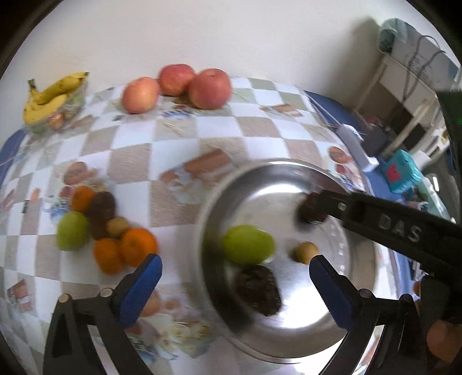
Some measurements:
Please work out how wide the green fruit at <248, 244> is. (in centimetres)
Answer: My estimate is 4.9 cm.
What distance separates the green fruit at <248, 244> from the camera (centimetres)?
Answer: It's 15.3 cm away.
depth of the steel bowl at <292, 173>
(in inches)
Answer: 8.6 in from the camera.
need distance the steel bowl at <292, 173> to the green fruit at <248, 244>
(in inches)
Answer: It comes to 4.6 in.
